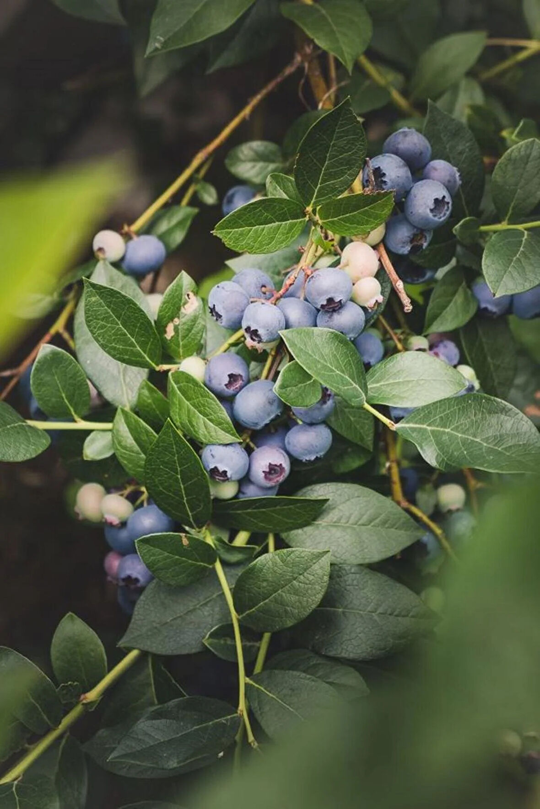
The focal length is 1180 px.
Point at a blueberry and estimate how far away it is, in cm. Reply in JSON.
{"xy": [256, 404], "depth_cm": 32.9}
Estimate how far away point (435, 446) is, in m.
0.33
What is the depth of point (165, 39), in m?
0.38
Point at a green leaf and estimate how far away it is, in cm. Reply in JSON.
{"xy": [94, 357], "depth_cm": 37.5}
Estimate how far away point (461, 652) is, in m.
0.18
